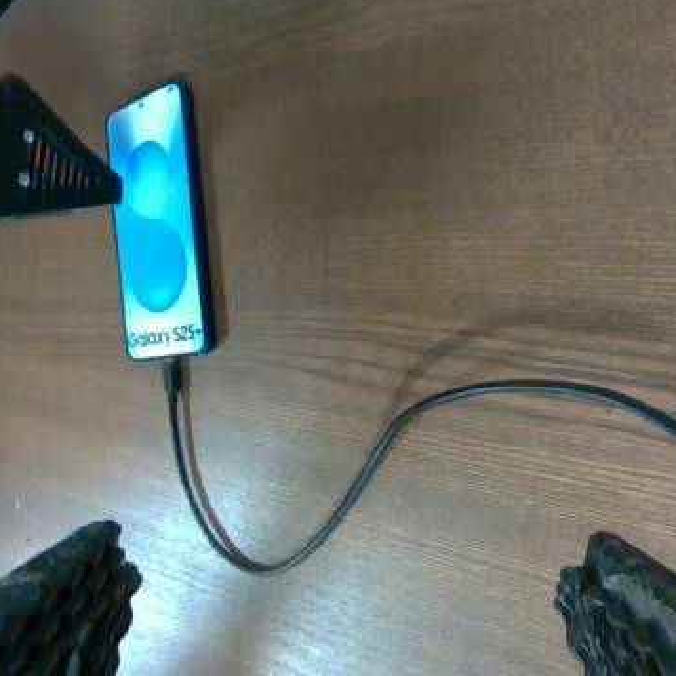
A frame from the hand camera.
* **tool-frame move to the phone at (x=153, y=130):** left by 12 centimeters, up by 3 centimeters, forward by 31 centimeters
